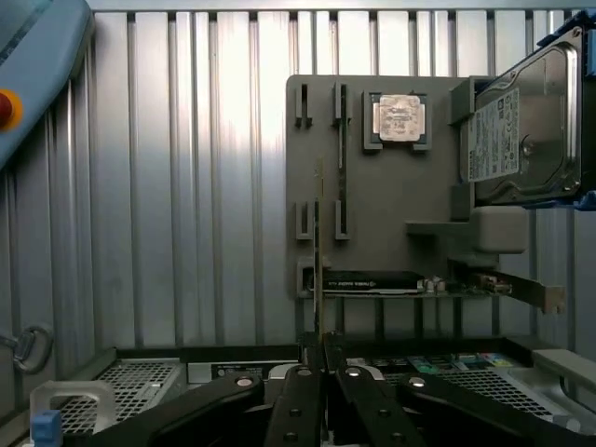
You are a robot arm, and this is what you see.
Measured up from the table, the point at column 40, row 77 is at 36 millimeters.
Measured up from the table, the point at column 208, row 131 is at 0 millimeters.
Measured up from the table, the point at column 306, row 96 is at 23 millimeters.
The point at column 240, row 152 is 0 millimeters above the table.
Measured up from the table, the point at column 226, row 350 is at 16 millimeters.
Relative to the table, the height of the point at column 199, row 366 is 17 millimeters.
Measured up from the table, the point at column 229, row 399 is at 270 millimeters.
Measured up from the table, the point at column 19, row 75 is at 36 millimeters.
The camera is 361 millimeters above the table.
